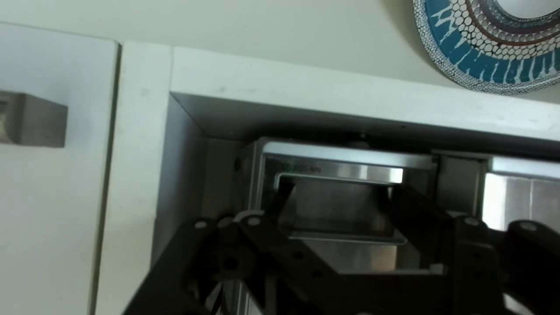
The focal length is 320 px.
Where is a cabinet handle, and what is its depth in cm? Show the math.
Pixel: (40, 118)
Opposite edges: (29, 145), (34, 96)
Span in pixels = √((34 - 29)² + (145 - 96)²) = 49 px
Real span ≈ 1.6 cm
Distance = focal length · real span / span in pixels = 320 · 1.6 / 49 = 10.4 cm
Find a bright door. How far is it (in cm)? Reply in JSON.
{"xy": [529, 197], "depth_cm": 15.0}
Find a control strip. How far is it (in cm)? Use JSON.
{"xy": [332, 168], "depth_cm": 15.5}
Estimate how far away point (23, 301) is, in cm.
12.2
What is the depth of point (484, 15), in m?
0.53
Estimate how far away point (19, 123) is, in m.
0.10
